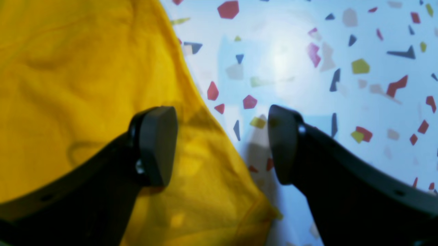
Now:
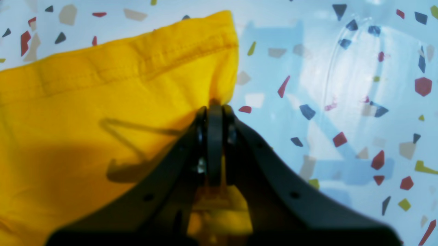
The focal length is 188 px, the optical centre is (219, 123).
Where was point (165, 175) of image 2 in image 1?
on the gripper
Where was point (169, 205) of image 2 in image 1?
on the gripper
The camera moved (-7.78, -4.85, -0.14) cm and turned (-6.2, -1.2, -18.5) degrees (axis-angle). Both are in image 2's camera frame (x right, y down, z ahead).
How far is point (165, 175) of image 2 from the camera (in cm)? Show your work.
Same point in image 1: it moves with the camera, so can't triangulate
Estimated depth ≈ 6.8 cm
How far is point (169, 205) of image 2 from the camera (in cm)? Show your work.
Same point in image 1: it moves with the camera, so can't triangulate
Estimated depth ≈ 6.0 cm
